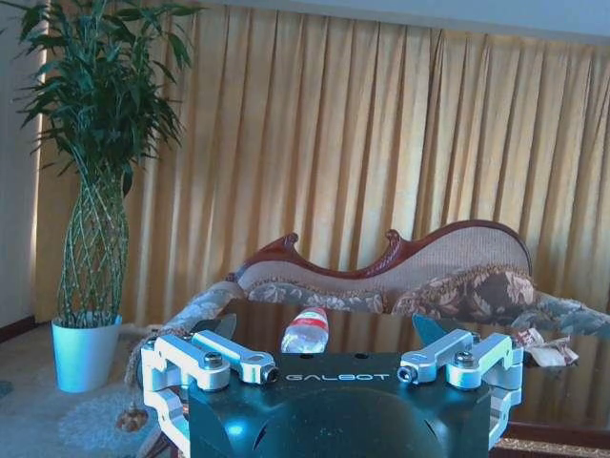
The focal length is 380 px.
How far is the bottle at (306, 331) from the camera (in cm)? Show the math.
True size ~ 7.7 cm
Edges: (284, 331), (329, 331)
Size in the image = 329 - 284 = 45 px
Depth = focal length * true size / size in the image = 380 * 7.7 / 45 = 65.0 cm
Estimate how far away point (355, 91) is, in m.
2.59
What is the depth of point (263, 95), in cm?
259.6
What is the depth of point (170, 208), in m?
2.65
